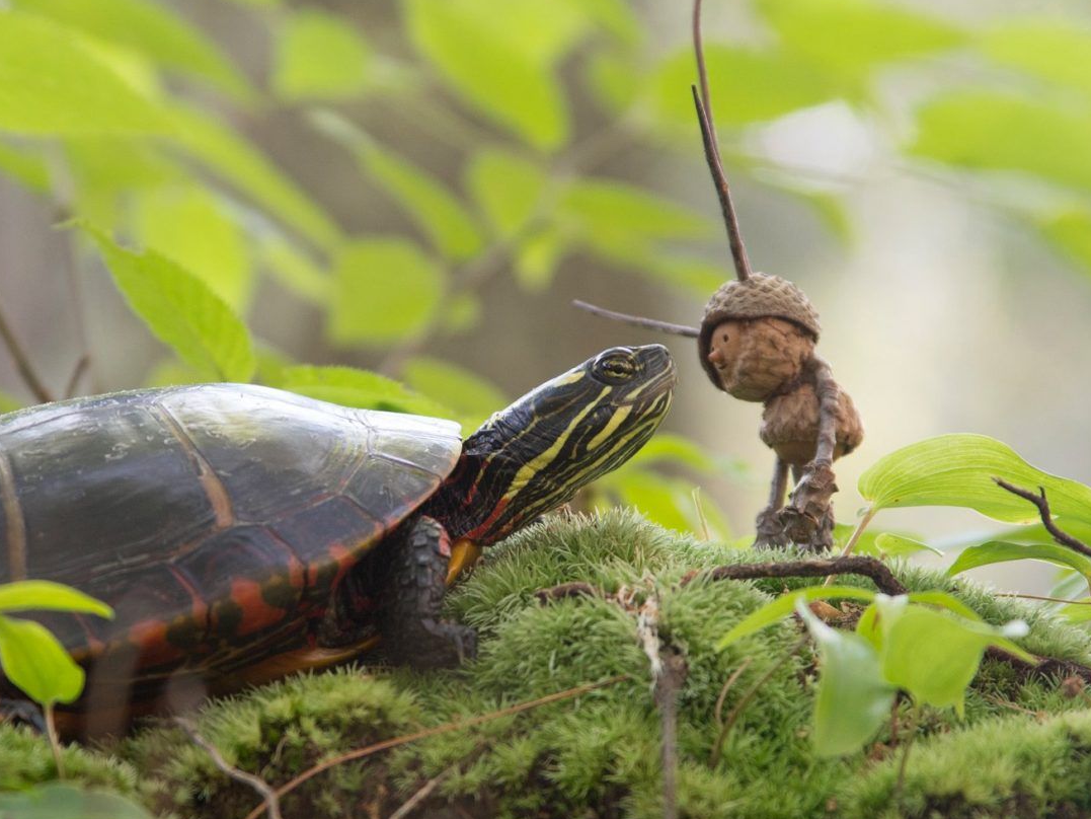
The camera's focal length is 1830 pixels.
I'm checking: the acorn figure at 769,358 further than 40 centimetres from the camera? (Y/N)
N
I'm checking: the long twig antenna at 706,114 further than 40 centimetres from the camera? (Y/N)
N
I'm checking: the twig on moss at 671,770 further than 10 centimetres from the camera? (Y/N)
Y
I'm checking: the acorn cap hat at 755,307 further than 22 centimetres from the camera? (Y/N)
Y
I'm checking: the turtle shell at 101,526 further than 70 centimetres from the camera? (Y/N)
N
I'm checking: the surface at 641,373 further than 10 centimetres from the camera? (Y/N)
Y
